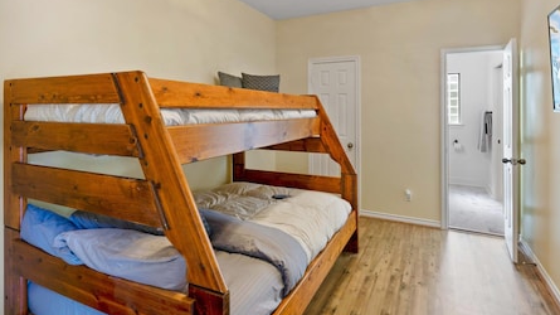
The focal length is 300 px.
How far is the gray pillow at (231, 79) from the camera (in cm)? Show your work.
Edges: (217, 77), (242, 83)
Real size ≈ 27.2 cm
Size in pixels = √((242 − 217)² + (83 − 77)²) = 26 px
Distance = focal length × real size ÷ size in pixels = 300 × 27.2 ÷ 26 = 313.8 cm
